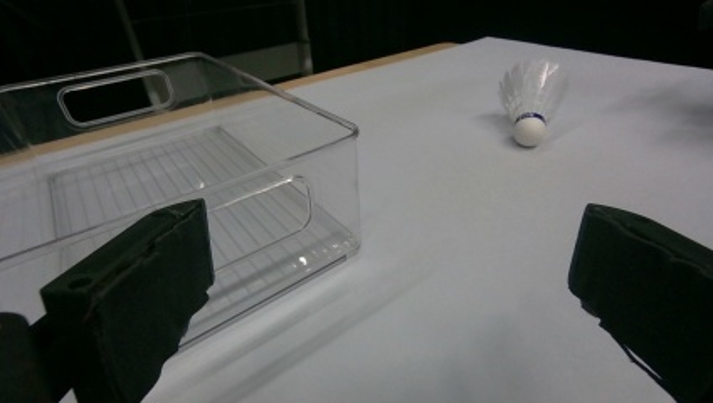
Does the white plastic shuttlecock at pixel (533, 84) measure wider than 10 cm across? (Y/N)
N.

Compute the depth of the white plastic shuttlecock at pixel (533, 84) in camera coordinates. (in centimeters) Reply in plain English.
Approximately 32.7 cm.

